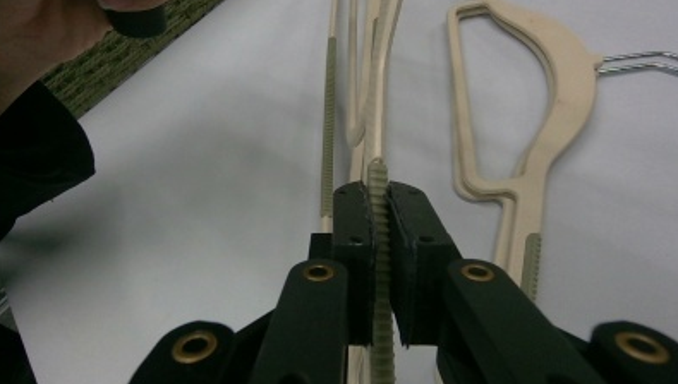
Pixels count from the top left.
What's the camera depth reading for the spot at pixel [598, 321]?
Roughly 13.7 centimetres.
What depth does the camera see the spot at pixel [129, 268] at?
22.3 centimetres or so.
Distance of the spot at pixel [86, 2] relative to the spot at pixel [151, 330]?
I'd say 16.1 centimetres.
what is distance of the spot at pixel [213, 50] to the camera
33.5 centimetres, roughly.
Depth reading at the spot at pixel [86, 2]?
It's about 16.9 centimetres away.
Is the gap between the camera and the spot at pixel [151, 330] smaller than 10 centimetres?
no
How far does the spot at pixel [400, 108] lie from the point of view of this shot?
Close to 22.7 centimetres.
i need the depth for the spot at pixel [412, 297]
About 7.6 centimetres.
